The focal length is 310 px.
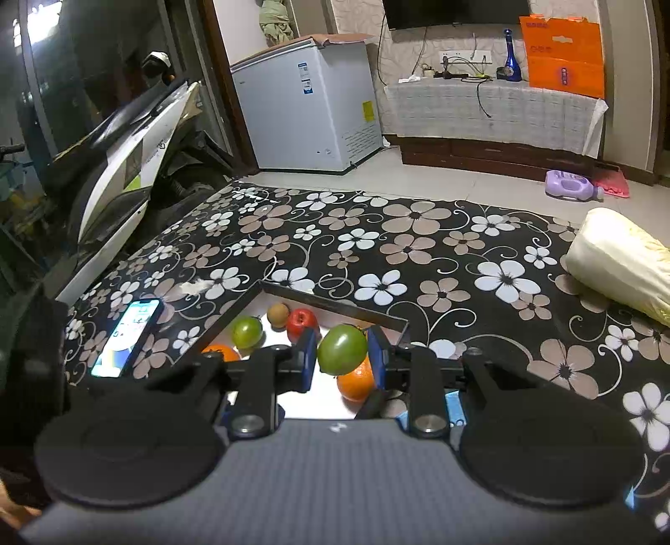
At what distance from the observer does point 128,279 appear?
1.602 ft

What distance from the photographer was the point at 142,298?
0.429m

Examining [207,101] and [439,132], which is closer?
[439,132]

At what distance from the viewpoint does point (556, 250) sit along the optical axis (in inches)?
12.82

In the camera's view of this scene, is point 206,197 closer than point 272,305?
No

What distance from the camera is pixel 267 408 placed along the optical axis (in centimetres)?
6.1

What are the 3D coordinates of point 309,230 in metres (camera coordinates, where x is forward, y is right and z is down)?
(0.485, -0.048, -0.043)

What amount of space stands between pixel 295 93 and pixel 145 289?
5.378 feet

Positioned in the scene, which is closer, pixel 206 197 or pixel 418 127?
pixel 206 197

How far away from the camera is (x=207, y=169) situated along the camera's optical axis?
1360 mm

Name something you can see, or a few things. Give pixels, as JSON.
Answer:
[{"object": "green fruit", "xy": [342, 350]}]

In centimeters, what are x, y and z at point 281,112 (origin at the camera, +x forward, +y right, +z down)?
(185.9, -38.2, -94.9)

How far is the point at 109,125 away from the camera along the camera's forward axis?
835 mm

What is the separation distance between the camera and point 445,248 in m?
0.380

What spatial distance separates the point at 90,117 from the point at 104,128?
1221 mm

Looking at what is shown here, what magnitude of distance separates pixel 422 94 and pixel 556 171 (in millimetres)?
828

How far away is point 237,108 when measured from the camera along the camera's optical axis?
2.028 meters

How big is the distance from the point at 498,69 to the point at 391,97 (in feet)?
2.266
